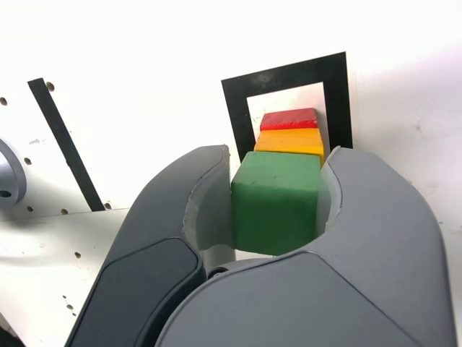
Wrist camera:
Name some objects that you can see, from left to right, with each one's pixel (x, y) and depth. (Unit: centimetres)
1. yellow block: [304, 141], 17.0 cm
2. red block: [304, 118], 20.3 cm

